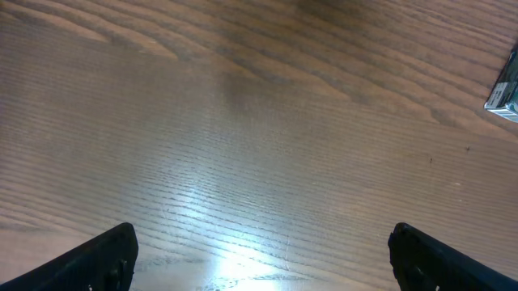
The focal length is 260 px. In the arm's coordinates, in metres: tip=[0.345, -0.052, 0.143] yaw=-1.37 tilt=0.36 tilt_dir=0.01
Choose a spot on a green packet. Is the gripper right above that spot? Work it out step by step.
Green packet: pixel (503, 101)
Where the gripper would land: (248, 164)
Gap right in the image ≈ 0.232 m
Gap up in the image ≈ 0.062 m
Image right, in the arm's axes = (cos(yaw), sin(yaw)) = (cos(-1.37), sin(-1.37)) = (0.199, -0.980)
Image up, in the arm's axes = (-sin(yaw), cos(yaw)) = (0.980, 0.199)
Move = gap right · image right + gap up · image up = 0.232 · (0.199, -0.980) + 0.062 · (0.980, 0.199) = (0.107, -0.215) m
Goal = tip + move = (0.345, -0.052) + (0.107, -0.215) = (0.452, -0.267) m
Length of the move = √(0.107² + (-0.215)²) = 0.240 m
Lined up (within 0.02 m)? 0.240 ≥ 0.02, so no
